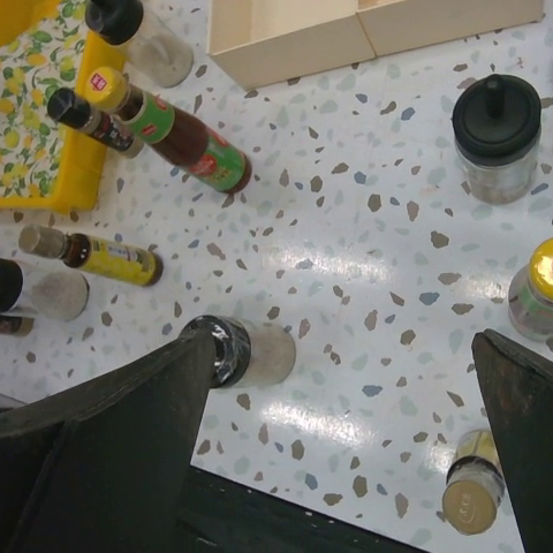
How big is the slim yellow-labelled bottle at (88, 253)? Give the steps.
Real size: about 15.1 cm
Edges: (19, 235), (161, 272)
Size in the image = sqrt((161 - 19)^2 + (272 - 235)^2) = 147 px
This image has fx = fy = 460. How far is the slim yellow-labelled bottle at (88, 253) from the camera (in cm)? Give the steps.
Distance = focal length * real size / size in the image = 460 * 15.1 / 147 = 47.3 cm
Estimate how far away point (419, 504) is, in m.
0.40
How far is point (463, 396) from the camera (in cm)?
40.4
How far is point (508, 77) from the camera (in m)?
0.32
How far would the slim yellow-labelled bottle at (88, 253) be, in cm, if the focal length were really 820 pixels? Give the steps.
Distance = focal length * real size / size in the image = 820 * 15.1 / 147 = 84.2 cm
